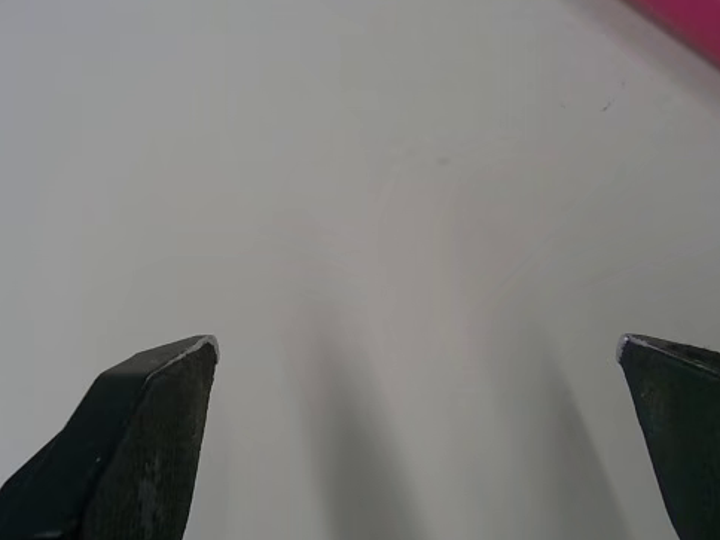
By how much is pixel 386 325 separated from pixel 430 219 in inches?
1.12

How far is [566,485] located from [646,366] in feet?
0.115

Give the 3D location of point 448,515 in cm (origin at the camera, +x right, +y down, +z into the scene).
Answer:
(1.8, 5.1, 11.8)

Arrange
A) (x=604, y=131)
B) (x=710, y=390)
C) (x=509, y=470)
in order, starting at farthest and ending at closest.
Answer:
(x=604, y=131)
(x=509, y=470)
(x=710, y=390)

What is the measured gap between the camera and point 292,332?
144 millimetres

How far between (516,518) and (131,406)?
8.1 centimetres

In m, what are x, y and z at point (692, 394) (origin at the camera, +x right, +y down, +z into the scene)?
(0.045, 0.017, 0.077)

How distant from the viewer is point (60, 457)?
6.1 cm

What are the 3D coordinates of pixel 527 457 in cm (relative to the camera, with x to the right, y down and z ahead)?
(3.4, 3.8, 11.7)

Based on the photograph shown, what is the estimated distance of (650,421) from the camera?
0.089 metres

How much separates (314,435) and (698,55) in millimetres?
128

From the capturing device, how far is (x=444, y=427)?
124mm

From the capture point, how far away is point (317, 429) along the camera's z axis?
13.2 centimetres

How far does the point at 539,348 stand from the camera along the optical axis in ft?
0.407

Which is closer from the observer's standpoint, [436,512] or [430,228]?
[436,512]

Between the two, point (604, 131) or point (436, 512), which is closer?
point (436, 512)

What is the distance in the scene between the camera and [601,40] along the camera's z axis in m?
0.148

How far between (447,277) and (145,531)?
0.088 metres

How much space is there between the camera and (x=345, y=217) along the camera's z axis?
152 mm

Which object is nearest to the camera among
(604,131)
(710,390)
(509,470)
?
(710,390)

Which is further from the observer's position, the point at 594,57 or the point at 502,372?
the point at 594,57

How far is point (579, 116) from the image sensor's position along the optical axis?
143 millimetres
